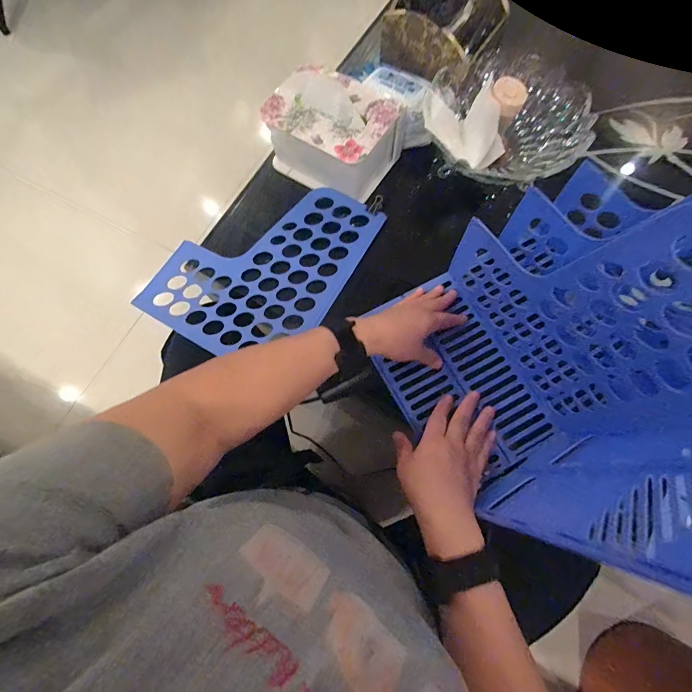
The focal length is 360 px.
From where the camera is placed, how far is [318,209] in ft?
1.768

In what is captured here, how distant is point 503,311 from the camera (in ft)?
1.569

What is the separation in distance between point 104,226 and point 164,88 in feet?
2.182

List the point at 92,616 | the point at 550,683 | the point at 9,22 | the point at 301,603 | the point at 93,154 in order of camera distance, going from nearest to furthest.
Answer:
the point at 92,616 < the point at 301,603 < the point at 550,683 < the point at 9,22 < the point at 93,154

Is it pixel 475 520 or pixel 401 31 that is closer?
pixel 475 520

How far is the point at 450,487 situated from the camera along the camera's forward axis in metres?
0.364

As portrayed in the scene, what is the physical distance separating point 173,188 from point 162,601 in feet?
7.008

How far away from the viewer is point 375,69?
56.0 centimetres

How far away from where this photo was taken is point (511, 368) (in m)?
0.463

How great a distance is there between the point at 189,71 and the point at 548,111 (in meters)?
1.667

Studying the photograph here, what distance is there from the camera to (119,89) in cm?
152.6

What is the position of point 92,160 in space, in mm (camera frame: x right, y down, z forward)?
(-1172, -859, 1674)

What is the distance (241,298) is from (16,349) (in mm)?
1623

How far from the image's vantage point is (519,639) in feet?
0.976

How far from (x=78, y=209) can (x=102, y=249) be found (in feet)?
0.651

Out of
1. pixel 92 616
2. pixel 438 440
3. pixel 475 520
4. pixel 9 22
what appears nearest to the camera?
pixel 92 616

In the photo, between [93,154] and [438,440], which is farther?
[93,154]

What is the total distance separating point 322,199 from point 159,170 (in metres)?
1.684

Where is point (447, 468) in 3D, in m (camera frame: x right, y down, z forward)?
(0.106, 0.128, 0.376)

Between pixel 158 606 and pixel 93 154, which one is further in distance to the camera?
pixel 93 154

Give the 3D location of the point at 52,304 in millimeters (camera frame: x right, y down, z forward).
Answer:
(-1317, -184, 1623)

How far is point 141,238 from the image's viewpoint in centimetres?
188.8

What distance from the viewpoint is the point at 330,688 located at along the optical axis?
174mm
